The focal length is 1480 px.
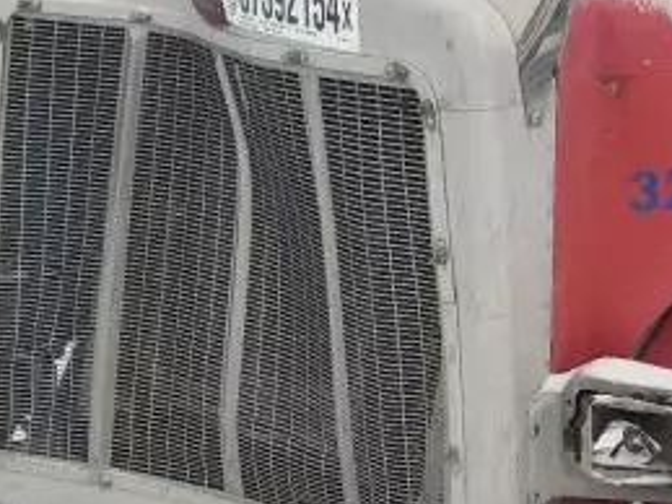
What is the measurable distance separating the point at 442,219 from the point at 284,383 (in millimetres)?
546

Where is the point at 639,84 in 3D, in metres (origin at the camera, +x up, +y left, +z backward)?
(0.29, -0.52, -2.51)

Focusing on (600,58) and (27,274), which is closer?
(600,58)

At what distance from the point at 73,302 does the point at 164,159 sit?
0.38 metres

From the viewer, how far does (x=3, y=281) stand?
2991mm

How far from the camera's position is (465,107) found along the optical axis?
2.26 metres

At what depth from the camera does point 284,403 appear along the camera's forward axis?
2.71 m

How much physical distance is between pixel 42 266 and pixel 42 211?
11 cm

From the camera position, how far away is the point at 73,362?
9.73 ft

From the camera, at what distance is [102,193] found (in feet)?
9.33

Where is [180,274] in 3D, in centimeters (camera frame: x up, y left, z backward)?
(-4, 28, -279)

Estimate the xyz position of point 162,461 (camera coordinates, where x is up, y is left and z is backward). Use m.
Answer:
(-0.40, 0.33, -2.89)

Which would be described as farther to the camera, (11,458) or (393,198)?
(11,458)

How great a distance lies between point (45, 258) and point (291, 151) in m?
0.65

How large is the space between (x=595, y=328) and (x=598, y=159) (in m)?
0.29

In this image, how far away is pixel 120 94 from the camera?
2.77m

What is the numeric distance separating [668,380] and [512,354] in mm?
250

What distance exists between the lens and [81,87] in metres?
2.82

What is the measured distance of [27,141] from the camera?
2.89 m

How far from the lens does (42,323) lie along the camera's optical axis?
9.79 ft
